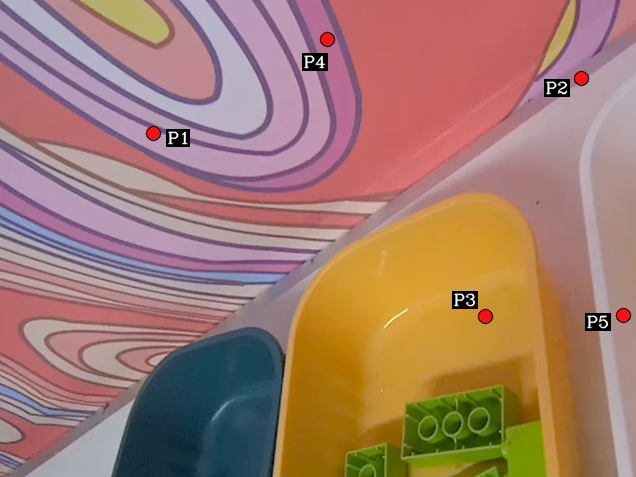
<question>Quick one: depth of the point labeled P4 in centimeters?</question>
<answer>~41.0 cm</answer>
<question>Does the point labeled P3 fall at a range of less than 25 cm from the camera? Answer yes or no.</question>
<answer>no</answer>
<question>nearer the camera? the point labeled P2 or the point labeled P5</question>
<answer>the point labeled P5</answer>
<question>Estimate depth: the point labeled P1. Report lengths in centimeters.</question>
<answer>~45.7 cm</answer>
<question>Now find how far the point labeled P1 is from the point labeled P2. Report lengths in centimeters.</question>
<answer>~30.0 cm</answer>
